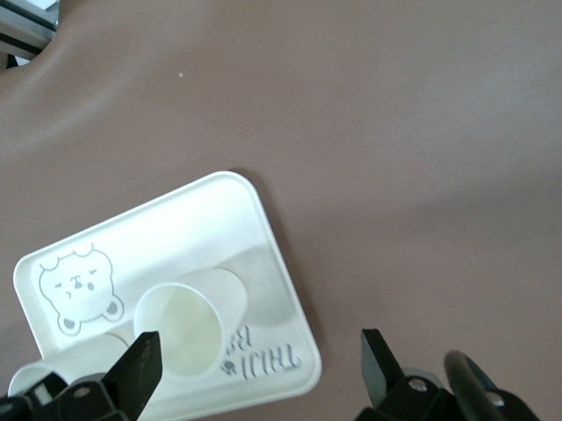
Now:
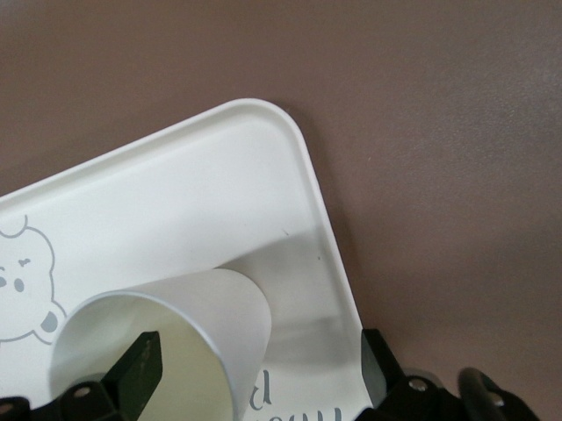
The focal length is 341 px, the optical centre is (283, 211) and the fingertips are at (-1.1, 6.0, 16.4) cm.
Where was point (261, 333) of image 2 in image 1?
[240, 303]
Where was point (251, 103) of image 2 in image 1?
[225, 174]
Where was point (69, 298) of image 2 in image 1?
[124, 292]
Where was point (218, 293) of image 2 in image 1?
[213, 281]
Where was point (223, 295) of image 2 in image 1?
[216, 282]
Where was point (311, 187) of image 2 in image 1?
[263, 221]
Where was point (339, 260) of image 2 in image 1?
[282, 262]
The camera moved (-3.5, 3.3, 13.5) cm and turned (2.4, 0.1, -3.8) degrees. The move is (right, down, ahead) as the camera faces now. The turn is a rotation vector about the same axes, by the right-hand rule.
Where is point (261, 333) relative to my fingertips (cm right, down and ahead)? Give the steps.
In image 1: (240, 303)
Lens distortion: small
With the camera's turn undone = (240, 303) rotated by (-2.4, -0.1, 3.8) degrees = (232, 315)
Parallax in x = 232 - 261 = -29 px
Pixels from centre = 232 - 283 = -51 px
Depth = (focal length * move right - pixels from centre * move ahead) / parallax = (341 * (-3.5) - (-51) * 13.5) / (-29) = (-1193.5 - (-688.5)) / (-29) = -505 / (-29) = 17.4 cm
Right of the camera = (x - centre x) * depth / focal length = (261 - 283) * 17.4 / 341 = -1.1 cm
Down from the camera = (y - centre y) * depth / focal length = (333 - 211) * 17.4 / 341 = 6.2 cm
Offset = (right, down, depth) - fingertips = (-1.1, 6.2, 17.4) - (-1.1, 6.0, 16.4) = (0.0, 0.2, 1.0) cm
Would closing now pinch that exact spot? maybe
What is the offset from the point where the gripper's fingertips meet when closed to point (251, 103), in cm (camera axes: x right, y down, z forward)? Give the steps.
In image 1: (225, 174)
Lens distortion: small
With the camera's turn undone = (225, 174) rotated by (-2.4, -0.1, 3.8) degrees = (227, 185)
Parallax in y = 185 - 103 = 82 px
Pixels from centre = 185 - 211 = -26 px
Depth = (focal length * move down - pixels from centre * move ahead) / parallax = (341 * 3.3 - (-26) * 13.5) / 82 = (1125.3 - (-351)) / 82 = 1476.3 / 82 = 18.0 cm
Right of the camera = (x - centre x) * depth / focal length = (251 - 283) * 18.0 / 341 = -1.7 cm
Down from the camera = (y - centre y) * depth / focal length = (103 - 211) * 18.0 / 341 = -5.7 cm
Offset = (right, down, depth) - fingertips = (-1.7, -5.7, 18.0) - (-1.1, 6.0, 16.4) = (-0.6, -11.7, 1.6) cm
Would closing now pinch that exact spot? no
